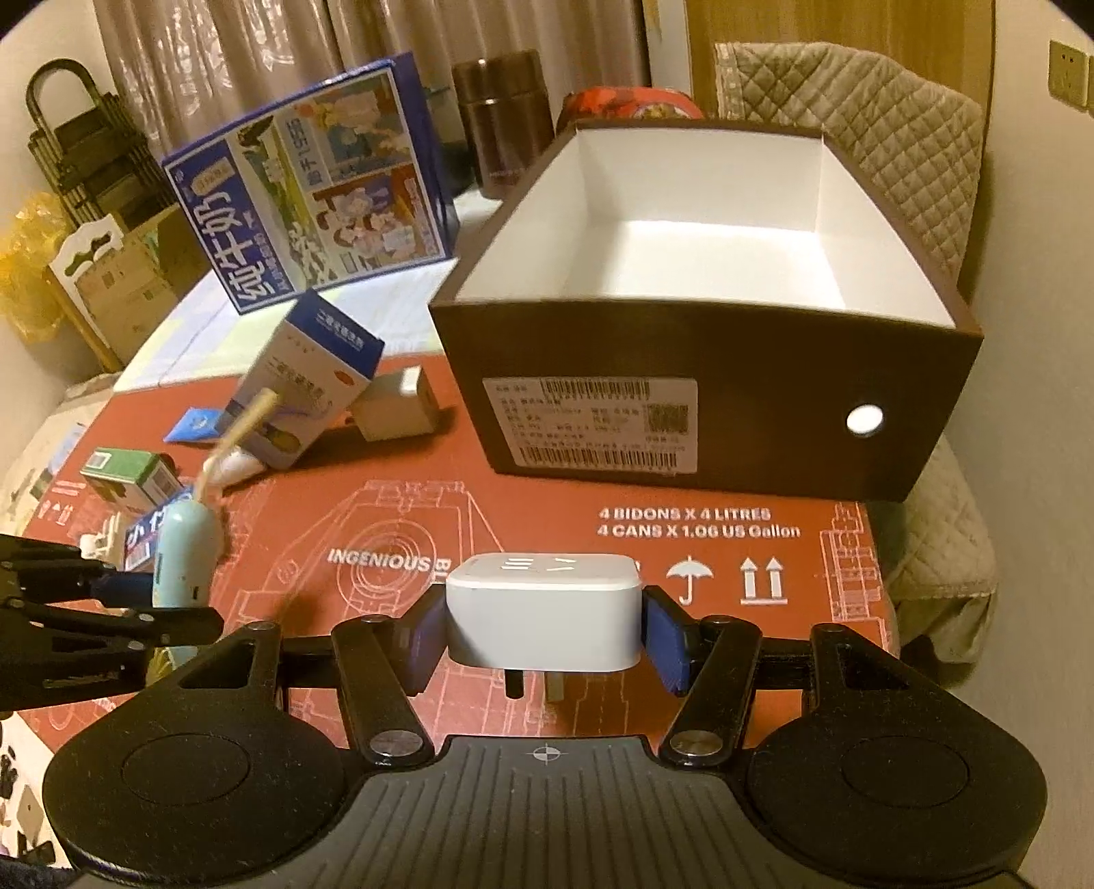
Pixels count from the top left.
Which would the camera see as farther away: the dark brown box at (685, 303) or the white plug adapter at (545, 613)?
The dark brown box is deeper.
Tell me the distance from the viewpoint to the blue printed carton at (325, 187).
Roughly 0.412 m.
